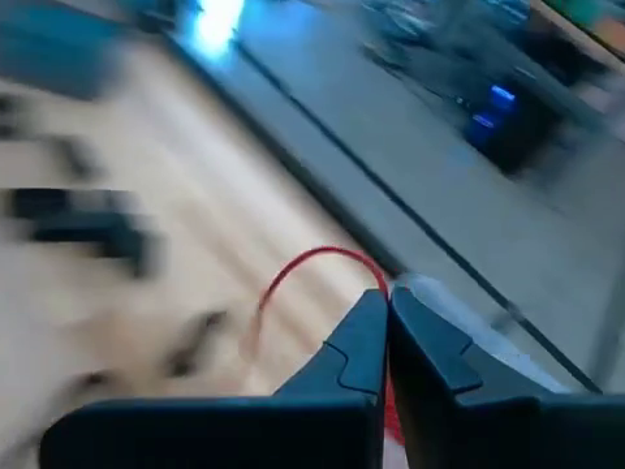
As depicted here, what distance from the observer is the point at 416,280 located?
0.367 metres

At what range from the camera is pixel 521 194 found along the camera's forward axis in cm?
255.4

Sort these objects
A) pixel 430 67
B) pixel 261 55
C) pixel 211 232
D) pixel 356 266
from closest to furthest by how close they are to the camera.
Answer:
pixel 211 232 < pixel 356 266 < pixel 261 55 < pixel 430 67

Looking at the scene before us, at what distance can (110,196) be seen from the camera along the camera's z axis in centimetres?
39.8

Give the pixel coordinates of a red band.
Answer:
[328,249]

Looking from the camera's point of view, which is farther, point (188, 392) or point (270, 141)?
point (270, 141)

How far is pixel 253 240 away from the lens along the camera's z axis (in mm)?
432

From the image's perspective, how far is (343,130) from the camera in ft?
7.408

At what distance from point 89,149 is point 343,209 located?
0.871 feet

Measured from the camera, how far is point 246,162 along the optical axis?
19.80 inches

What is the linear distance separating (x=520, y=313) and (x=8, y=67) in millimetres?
1931

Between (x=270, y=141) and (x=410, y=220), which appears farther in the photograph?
(x=410, y=220)

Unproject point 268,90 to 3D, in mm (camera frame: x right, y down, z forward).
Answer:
(-223, -755, 2247)

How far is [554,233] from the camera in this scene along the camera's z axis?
240.1cm

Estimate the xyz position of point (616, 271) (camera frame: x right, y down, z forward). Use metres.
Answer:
(1.850, 0.226, 2.404)

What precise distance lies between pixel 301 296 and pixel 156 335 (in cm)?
13.2

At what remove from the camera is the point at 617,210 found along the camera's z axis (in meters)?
2.970

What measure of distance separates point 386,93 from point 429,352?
2.864 meters
